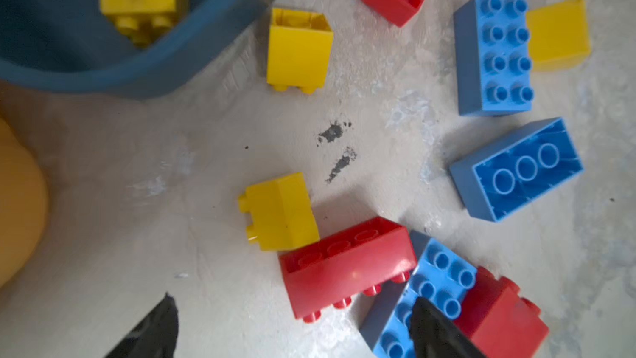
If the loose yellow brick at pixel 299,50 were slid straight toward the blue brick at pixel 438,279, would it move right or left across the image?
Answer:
Right
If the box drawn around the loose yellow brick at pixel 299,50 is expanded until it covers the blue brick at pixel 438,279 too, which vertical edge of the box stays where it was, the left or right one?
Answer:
Left
